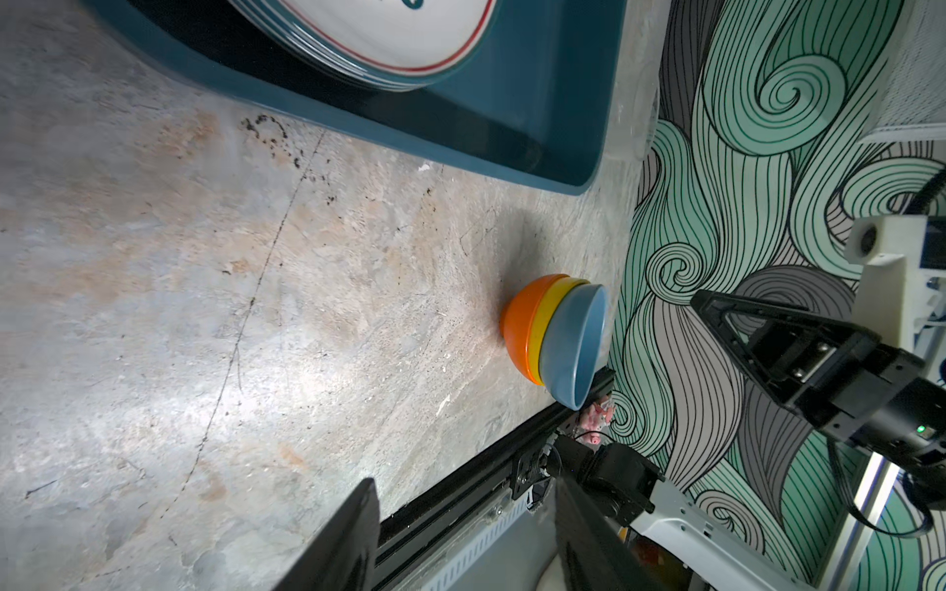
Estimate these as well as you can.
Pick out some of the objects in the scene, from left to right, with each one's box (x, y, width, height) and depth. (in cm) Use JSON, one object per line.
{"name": "white plate", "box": [278, 0, 219, 77], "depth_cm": 18.8}
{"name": "orange bowl", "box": [500, 274, 68, 110], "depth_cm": 32.9}
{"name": "yellow bowl", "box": [527, 276, 62, 109], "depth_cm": 31.0}
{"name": "blue bowl", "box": [539, 284, 68, 126], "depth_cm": 28.4}

